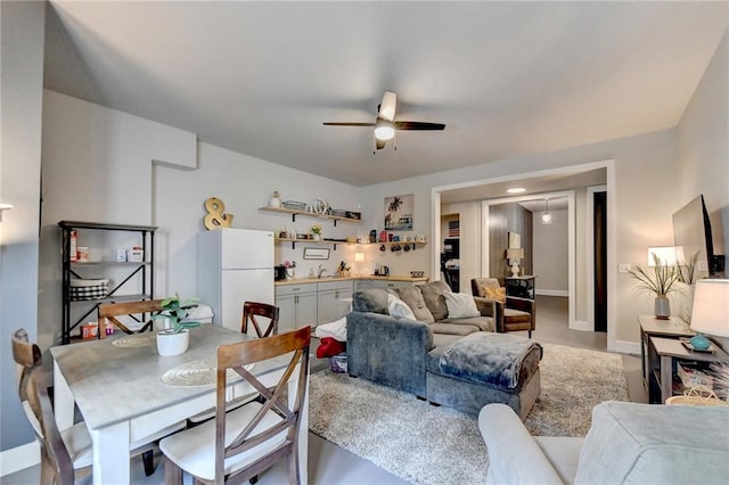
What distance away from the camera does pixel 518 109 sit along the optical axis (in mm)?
3277

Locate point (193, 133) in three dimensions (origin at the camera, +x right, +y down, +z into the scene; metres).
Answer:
(-2.19, -1.39, 4.00)

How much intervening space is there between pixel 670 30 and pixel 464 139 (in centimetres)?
212

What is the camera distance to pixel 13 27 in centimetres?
197

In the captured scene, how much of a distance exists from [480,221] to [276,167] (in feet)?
14.1

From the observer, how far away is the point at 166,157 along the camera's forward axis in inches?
150

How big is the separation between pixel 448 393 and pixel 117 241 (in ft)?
12.4

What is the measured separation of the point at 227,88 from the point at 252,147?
1.66m

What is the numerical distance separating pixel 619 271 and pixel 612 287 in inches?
8.8

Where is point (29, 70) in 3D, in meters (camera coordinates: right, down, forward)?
(-2.20, -1.13, 2.05)

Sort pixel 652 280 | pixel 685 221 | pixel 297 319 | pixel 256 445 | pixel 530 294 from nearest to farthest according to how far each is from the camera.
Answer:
pixel 256 445
pixel 685 221
pixel 652 280
pixel 297 319
pixel 530 294

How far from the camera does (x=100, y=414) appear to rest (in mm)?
1078

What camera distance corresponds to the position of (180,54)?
95.3 inches

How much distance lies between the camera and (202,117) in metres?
3.54

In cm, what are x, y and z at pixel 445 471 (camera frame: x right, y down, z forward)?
(46, 131, 179)

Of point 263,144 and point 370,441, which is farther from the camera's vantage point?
point 263,144

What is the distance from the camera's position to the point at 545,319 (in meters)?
6.33

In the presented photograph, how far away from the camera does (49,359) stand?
286 cm

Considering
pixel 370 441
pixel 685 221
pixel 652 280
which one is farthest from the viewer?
pixel 652 280

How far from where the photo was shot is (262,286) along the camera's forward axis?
433cm

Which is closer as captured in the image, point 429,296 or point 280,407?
point 280,407

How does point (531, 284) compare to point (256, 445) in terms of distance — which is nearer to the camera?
point (256, 445)

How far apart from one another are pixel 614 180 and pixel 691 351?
8.74 feet
